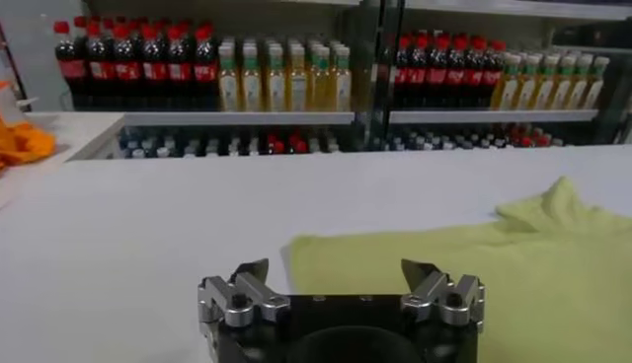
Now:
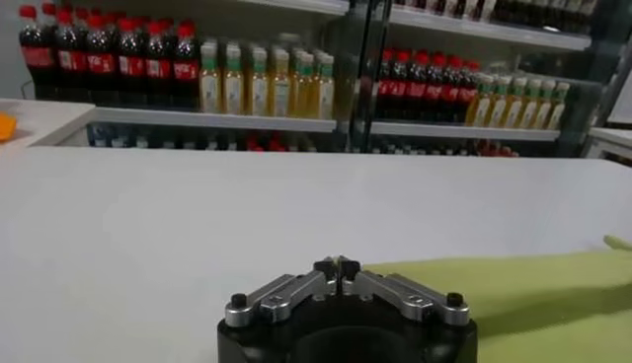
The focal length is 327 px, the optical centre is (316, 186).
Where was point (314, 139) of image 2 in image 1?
[334, 130]
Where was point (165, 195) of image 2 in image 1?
[184, 206]
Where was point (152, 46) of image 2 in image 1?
[173, 51]
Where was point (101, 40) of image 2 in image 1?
[126, 49]
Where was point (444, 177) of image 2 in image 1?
[457, 174]
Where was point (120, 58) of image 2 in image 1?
[145, 65]
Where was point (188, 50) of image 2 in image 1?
[206, 52]
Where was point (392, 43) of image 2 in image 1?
[410, 29]
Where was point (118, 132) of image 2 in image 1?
[147, 133]
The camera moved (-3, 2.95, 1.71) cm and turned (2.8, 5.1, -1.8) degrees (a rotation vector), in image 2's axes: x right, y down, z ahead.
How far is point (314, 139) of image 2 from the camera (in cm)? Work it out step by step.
Same point in image 1: (334, 130)
Lens distortion: small
With the camera's turn undone = (334, 130) rotated by (-2.8, -5.1, 1.8) degrees = (306, 147)
Disparity in x = 306 − 314 = -8 px, too small to triangulate
Depth by eye ≈ 130.5 cm
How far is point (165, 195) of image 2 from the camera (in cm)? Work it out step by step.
Same point in image 1: (184, 206)
Lens distortion: small
With the camera's turn undone = (184, 206) rotated by (-2.8, -5.1, 1.8) degrees = (147, 218)
Disparity in y = 218 − 195 = 23 px
Pixels from centre = 218 − 186 = 32 px
Depth = (focal length × move down − pixels from centre × move ahead) / disparity = (327 × 2.95 − 32 × 1.71) / 23 = (964.65 − 54.72) / 23 = 909.93 / 23 = 39.6 cm
